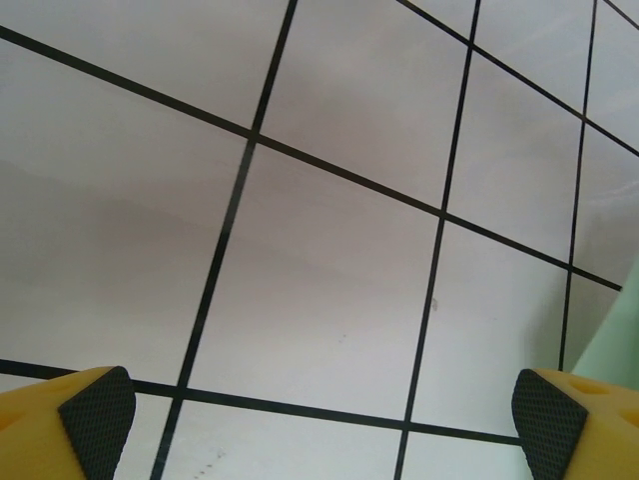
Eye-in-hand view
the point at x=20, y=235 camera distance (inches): 4.8
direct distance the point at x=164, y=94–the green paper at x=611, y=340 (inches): 11.1
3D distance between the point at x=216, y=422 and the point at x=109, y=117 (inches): 4.5
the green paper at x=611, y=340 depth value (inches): 9.5
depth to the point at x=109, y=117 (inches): 5.4
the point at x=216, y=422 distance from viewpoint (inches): 5.6
